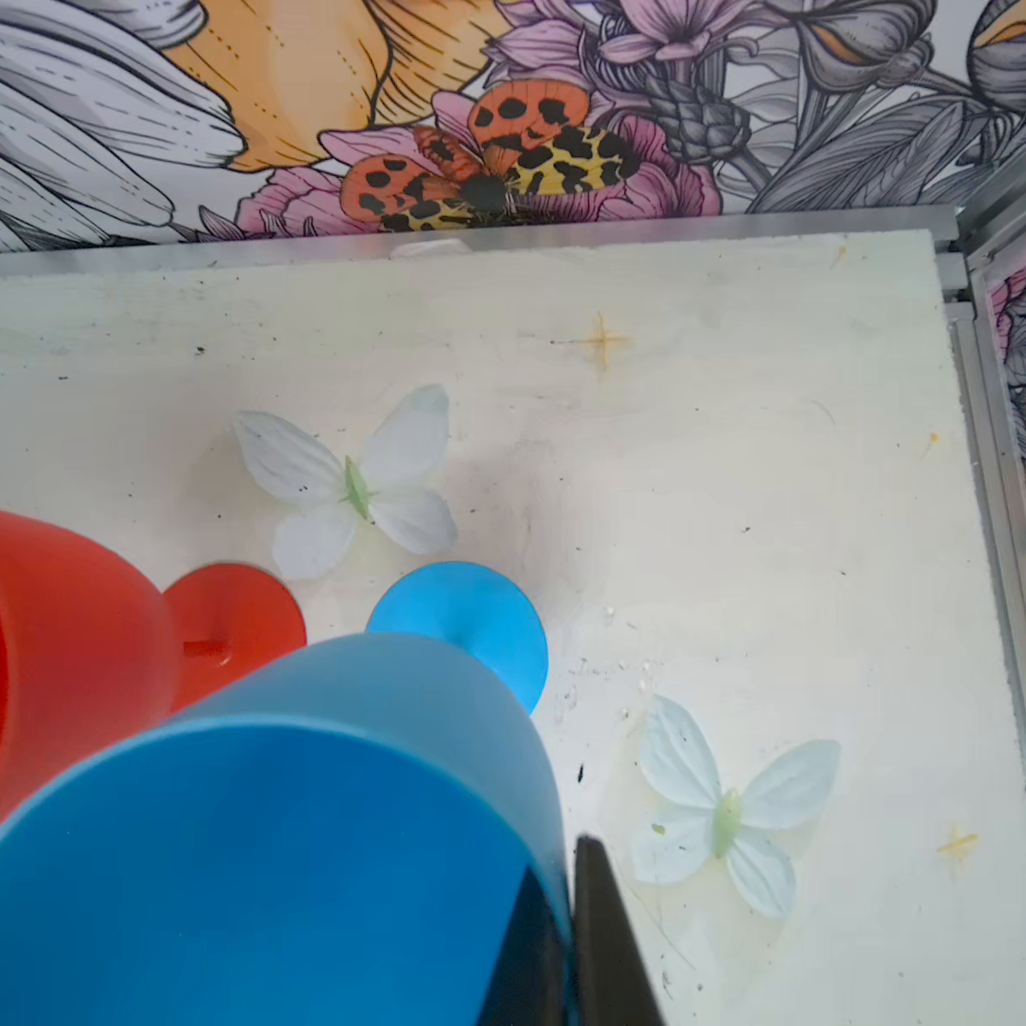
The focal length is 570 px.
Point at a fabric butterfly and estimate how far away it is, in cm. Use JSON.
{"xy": [534, 151], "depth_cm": 27.9}
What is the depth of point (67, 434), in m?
0.274
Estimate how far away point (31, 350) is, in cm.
27.6
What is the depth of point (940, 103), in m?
0.284
